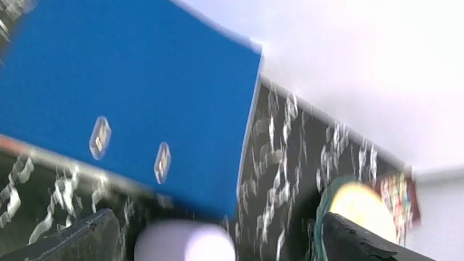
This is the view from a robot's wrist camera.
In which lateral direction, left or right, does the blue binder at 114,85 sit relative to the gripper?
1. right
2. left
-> 2
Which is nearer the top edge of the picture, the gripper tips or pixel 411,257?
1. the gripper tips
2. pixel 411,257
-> 1
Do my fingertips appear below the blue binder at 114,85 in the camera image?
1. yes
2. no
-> 1
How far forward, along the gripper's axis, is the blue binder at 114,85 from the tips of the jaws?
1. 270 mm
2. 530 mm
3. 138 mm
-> 1
